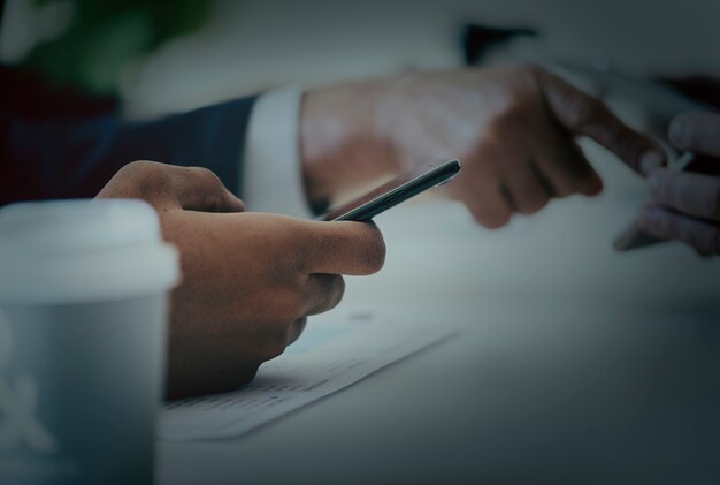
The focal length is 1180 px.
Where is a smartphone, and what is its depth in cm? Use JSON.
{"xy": [395, 192], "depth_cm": 66.6}
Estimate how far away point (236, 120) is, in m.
0.81
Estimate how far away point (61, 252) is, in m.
0.50
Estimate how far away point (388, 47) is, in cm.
79.2
